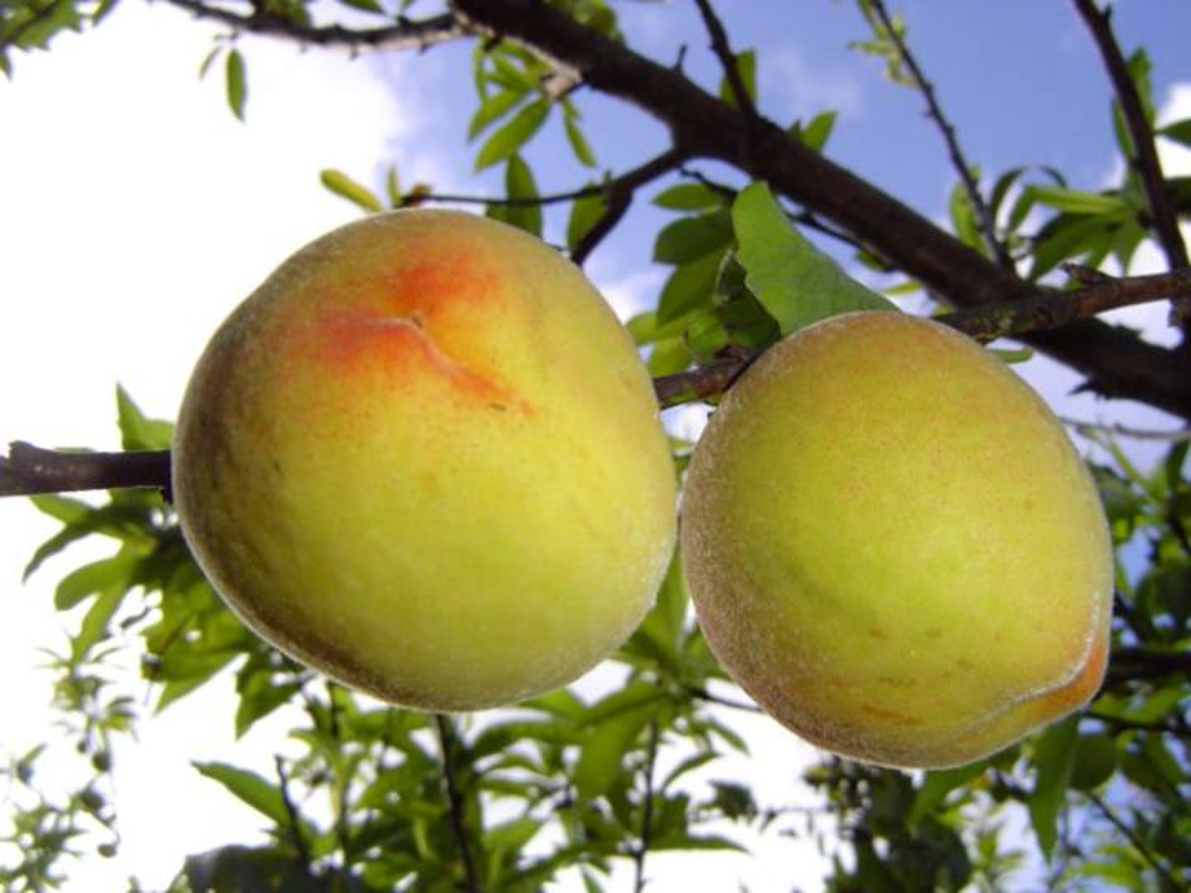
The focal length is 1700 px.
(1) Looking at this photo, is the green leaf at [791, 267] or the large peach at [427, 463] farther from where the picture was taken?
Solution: Between the large peach at [427, 463] and the green leaf at [791, 267], the one that lies farther from the camera is the green leaf.
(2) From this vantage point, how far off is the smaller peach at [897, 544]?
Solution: Relative to the camera, the smaller peach at [897, 544] sits at a depth of 0.224 m.
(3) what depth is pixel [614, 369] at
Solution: In camera coordinates, pixel [614, 369] has a depth of 0.225 m.
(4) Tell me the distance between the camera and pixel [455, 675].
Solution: The photo places pixel [455, 675] at a depth of 0.218 m.
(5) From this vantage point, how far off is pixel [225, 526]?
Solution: The camera sees pixel [225, 526] at a depth of 0.215 m.
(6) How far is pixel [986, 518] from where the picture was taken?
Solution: The photo places pixel [986, 518] at a depth of 0.225 m.
